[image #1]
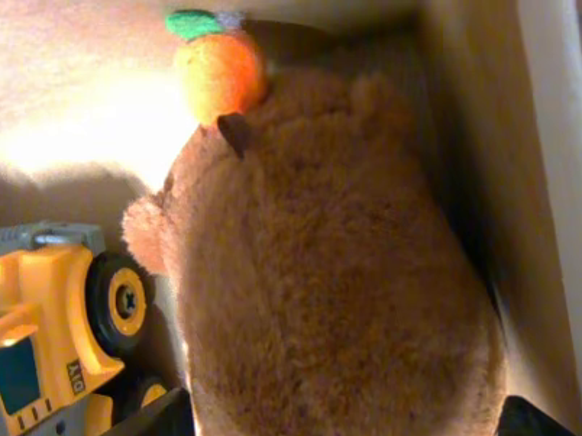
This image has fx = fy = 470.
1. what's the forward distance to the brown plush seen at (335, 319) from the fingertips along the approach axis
About 0.013 m
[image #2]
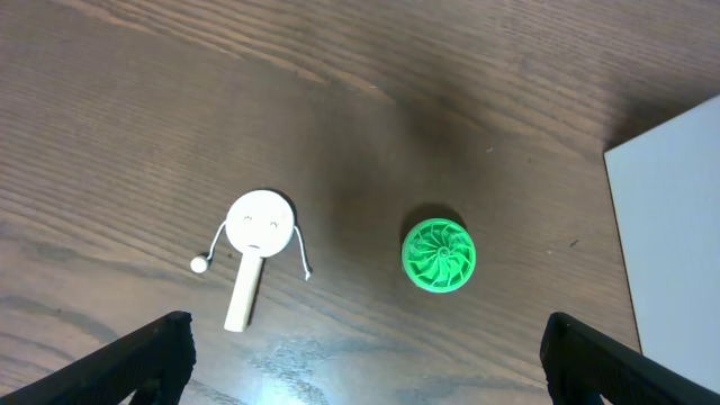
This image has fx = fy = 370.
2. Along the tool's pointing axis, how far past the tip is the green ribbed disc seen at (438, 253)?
About 0.140 m
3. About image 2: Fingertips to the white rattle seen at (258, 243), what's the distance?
About 0.189 m
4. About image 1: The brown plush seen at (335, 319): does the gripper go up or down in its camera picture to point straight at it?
Up
